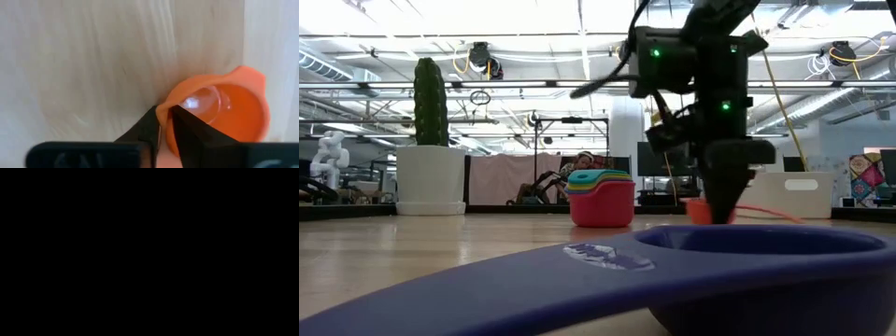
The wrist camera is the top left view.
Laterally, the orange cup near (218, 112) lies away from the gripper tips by 0.040 m right.
